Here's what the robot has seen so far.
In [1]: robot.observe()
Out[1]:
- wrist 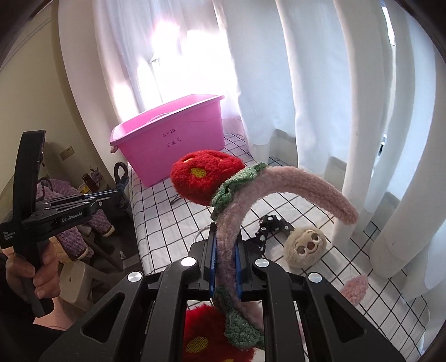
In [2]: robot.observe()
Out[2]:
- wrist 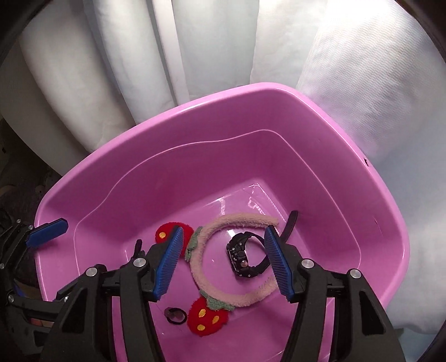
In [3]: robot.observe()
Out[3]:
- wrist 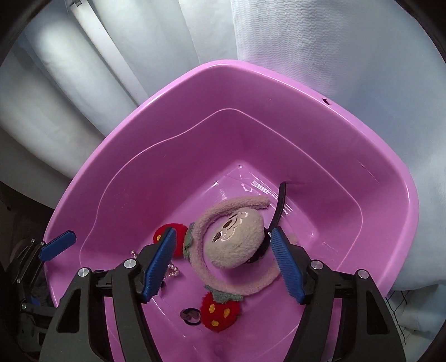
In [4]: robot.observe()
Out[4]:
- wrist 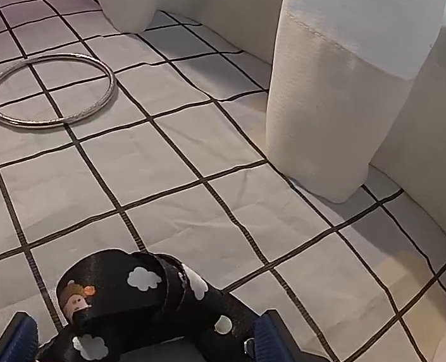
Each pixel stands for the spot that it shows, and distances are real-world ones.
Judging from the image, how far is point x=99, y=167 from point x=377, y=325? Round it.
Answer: 13 cm.
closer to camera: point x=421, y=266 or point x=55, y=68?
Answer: Point x=421, y=266.
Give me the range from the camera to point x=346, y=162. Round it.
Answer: 17 cm.
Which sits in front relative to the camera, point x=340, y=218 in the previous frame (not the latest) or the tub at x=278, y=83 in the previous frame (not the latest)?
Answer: The tub at x=278, y=83 in the previous frame (not the latest).
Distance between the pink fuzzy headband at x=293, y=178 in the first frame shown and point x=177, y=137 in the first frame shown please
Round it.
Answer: 41 cm.
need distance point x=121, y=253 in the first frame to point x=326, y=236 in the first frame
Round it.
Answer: 152 cm.
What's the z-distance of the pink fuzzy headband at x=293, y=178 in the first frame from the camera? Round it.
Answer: 11 cm.
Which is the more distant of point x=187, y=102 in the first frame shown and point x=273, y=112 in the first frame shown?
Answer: Point x=187, y=102 in the first frame shown.
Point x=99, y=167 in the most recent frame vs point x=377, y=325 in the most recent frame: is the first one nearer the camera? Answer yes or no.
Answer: No.
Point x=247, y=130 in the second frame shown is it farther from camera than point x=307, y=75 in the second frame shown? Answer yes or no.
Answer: Yes.
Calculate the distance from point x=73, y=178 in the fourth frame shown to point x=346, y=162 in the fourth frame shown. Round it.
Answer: 12 cm.
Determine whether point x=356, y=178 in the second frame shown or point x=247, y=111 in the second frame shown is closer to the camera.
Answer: Point x=356, y=178 in the second frame shown.
